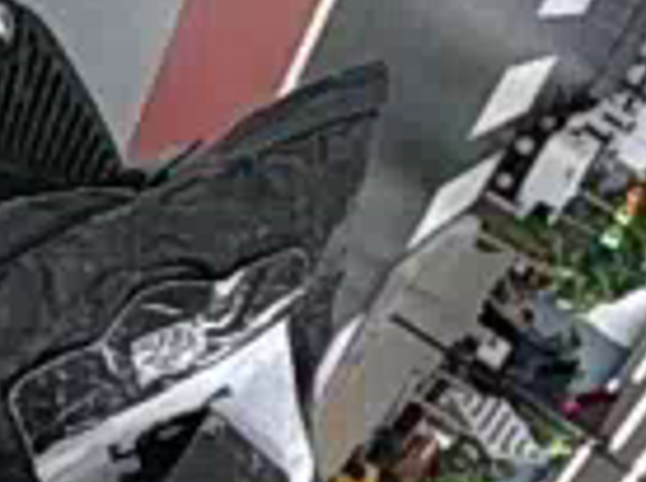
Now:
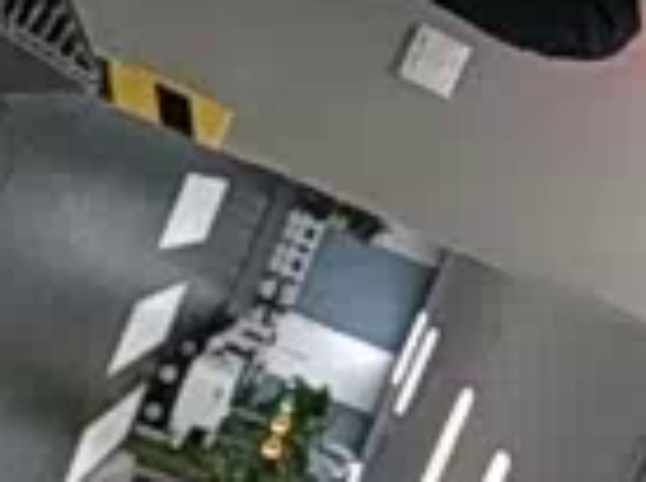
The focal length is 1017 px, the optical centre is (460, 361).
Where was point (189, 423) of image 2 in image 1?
[536, 198]
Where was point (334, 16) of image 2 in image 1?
out of view
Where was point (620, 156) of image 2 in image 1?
out of view
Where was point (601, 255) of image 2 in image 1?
out of view
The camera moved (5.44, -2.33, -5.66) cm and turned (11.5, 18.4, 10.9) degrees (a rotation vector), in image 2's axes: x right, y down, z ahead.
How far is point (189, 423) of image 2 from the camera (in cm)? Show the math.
In image 1: (536, 198)
Lens distortion: small
Without the rotation = (536, 198) rotated by (-11.5, -18.4, -10.9) degrees = (193, 422)
Disparity in x = 193 - 189 = 4 px, too small to triangulate
Depth ≈ 890.7 cm
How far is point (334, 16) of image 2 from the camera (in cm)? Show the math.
In image 1: out of view, so can't triangulate
Depth ≈ 219.1 cm
